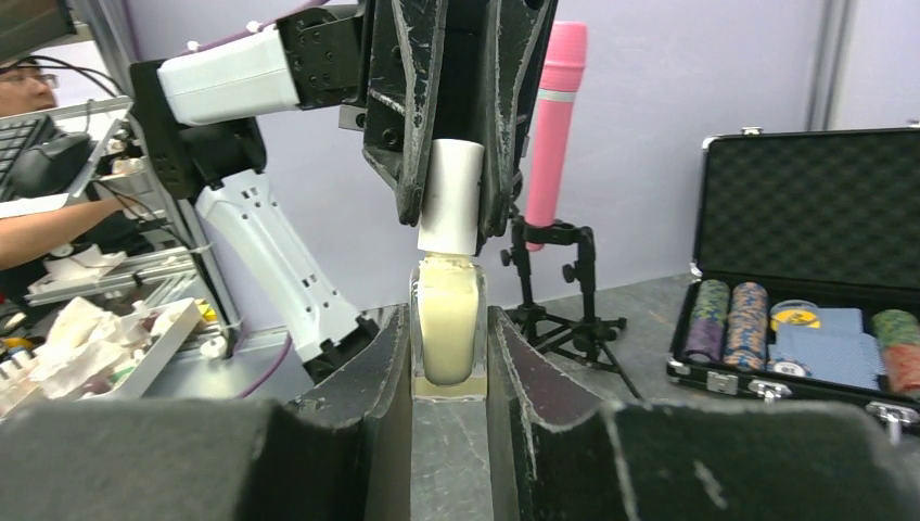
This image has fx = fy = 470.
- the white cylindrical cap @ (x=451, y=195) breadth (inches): 0.5
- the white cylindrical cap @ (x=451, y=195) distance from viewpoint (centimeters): 12.4
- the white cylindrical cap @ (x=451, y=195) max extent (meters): 0.030
